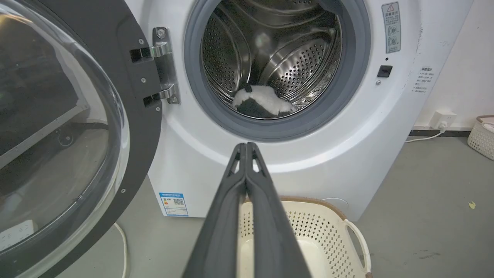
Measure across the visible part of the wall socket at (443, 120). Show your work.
True span ≈ 10.7 cm
Edges: (433, 115), (451, 124)
Span in pixels = √((451 − 433)² + (124 − 115)²) = 20 px
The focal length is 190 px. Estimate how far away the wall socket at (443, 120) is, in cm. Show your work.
Depth = focal length × true span / span in pixels = 190 × 10.7 / 20 = 101.6 cm
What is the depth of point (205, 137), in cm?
44.3
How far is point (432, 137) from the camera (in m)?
1.00
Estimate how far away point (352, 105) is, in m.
0.39
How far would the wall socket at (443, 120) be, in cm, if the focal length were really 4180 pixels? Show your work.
Depth = focal length × true span / span in pixels = 4180 × 10.7 / 20 = 2236.3 cm
